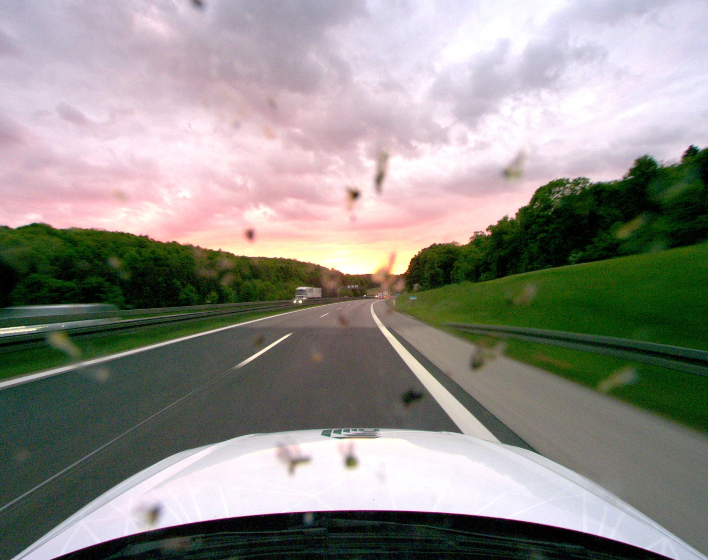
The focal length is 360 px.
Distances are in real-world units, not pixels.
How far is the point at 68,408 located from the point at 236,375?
2692mm

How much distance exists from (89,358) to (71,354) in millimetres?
648

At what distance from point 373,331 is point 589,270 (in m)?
8.98

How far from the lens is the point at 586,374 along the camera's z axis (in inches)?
241

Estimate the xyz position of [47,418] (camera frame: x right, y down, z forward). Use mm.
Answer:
(-4119, 1832, 4642)

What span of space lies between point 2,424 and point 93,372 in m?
3.19

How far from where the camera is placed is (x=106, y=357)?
946 cm

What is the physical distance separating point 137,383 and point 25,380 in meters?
2.38

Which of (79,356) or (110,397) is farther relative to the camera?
(79,356)

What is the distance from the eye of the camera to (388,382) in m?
6.31

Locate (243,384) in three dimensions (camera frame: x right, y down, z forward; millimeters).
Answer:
(-1991, 1860, 6293)

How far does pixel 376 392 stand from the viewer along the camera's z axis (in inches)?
225

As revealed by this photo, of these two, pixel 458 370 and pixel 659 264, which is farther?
pixel 659 264

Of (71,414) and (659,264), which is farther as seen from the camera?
(659,264)

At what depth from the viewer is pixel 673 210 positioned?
232 feet

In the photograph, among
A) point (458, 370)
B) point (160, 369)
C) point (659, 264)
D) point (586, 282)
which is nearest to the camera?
point (458, 370)

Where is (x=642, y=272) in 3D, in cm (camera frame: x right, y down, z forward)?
(849, -18, 1076)

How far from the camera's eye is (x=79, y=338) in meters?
9.35

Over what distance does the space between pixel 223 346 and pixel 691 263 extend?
13.6m

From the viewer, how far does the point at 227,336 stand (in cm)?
1404

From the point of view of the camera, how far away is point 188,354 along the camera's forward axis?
972 cm

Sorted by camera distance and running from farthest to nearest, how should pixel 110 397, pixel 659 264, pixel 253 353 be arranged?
pixel 659 264 → pixel 253 353 → pixel 110 397

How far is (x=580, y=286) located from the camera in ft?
42.5
